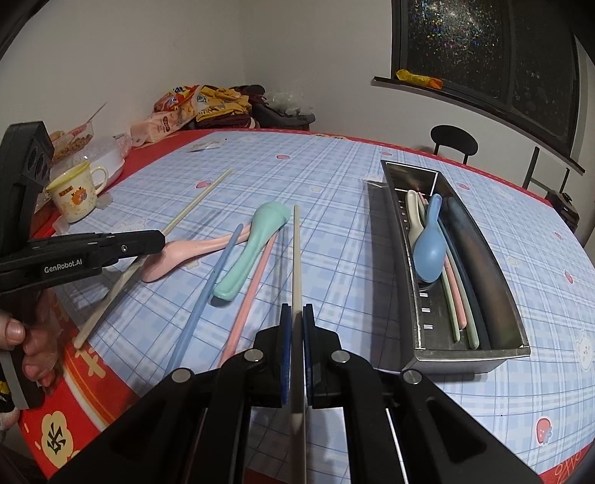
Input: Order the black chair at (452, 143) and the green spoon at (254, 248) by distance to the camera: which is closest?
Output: green spoon
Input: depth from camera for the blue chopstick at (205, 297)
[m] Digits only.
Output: 0.179
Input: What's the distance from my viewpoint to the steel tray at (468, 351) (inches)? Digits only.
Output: 3.7
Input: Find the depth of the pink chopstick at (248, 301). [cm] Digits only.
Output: 17.4
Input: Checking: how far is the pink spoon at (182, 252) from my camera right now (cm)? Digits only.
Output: 19.8
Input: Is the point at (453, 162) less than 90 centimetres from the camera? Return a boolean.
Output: True
